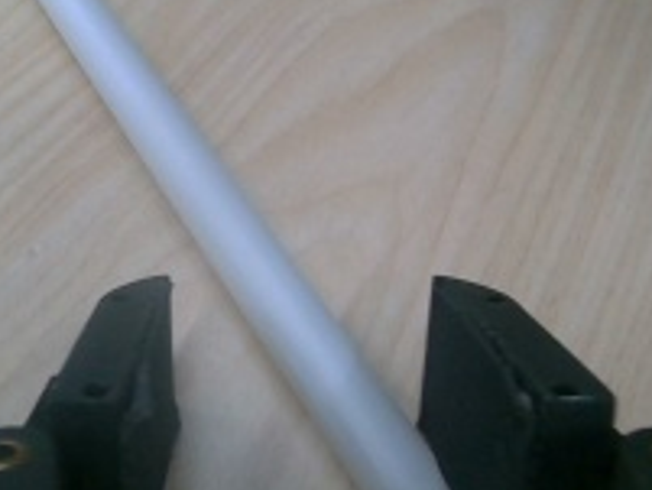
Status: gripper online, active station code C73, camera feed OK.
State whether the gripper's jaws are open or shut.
Open

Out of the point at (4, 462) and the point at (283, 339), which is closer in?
the point at (4, 462)

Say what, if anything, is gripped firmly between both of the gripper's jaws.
Nothing

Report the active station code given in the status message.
The active station code is C73.

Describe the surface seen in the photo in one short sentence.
It is a light surface with a wood-grain pattern.

